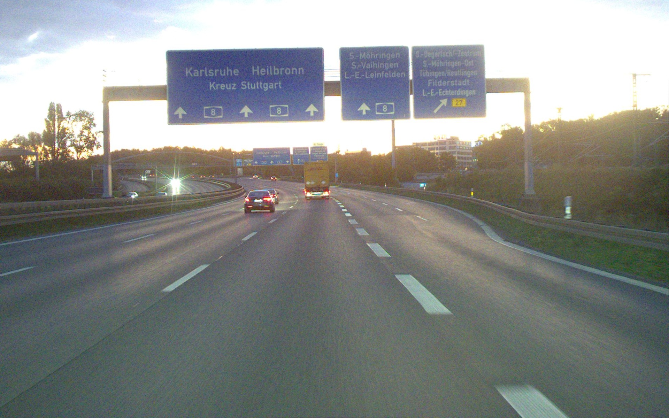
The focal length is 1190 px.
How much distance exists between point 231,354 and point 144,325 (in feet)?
8.97

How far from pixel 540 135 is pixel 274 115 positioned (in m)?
15.4

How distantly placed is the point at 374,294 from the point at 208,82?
171 ft

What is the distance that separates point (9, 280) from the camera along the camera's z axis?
819 inches

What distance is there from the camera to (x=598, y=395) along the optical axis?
352 inches

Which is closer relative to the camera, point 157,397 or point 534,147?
point 157,397

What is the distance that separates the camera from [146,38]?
67766 mm

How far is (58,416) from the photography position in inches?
322

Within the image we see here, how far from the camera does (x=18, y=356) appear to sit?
11184 millimetres

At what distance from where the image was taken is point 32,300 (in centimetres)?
1695

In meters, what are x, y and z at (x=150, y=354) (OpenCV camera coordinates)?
(-1.72, 1.41, 11.27)

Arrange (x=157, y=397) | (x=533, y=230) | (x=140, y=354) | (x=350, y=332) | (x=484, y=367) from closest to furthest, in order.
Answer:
(x=157, y=397)
(x=484, y=367)
(x=140, y=354)
(x=350, y=332)
(x=533, y=230)

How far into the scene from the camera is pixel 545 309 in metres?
15.3

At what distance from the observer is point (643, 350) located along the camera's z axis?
1145 cm

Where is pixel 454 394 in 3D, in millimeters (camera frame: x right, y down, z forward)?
(926, 1430, 9055)

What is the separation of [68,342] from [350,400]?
4.42 metres

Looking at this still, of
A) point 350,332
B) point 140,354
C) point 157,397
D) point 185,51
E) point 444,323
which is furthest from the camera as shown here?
point 185,51

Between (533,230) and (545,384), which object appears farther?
(533,230)

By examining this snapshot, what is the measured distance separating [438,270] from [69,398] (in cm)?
1434

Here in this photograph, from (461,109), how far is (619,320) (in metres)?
55.0

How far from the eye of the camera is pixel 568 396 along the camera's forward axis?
8.95 metres

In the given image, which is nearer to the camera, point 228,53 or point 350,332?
point 350,332

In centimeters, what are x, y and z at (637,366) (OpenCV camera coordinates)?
(269, 142, 1052)
